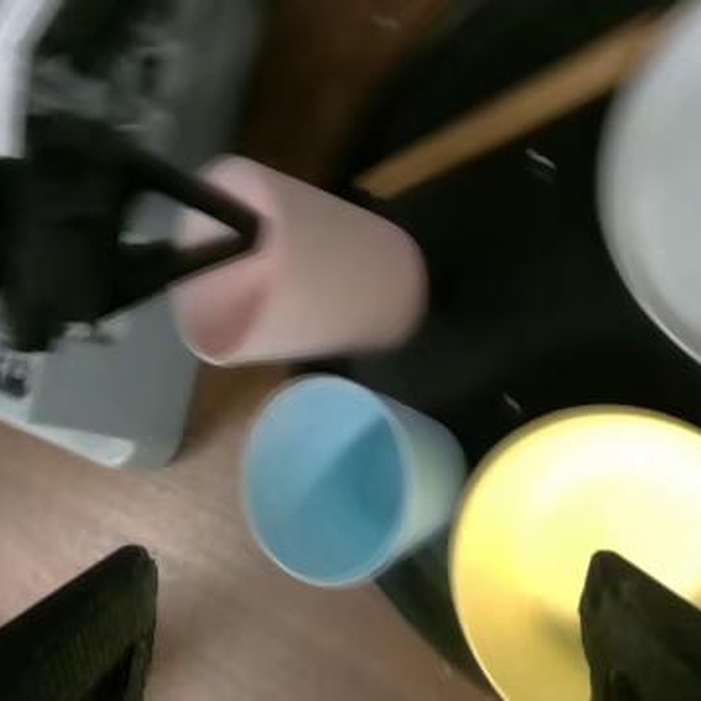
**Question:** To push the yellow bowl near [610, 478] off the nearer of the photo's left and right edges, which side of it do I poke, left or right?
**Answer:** left

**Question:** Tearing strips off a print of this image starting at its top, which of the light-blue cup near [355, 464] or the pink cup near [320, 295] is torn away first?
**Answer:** the pink cup

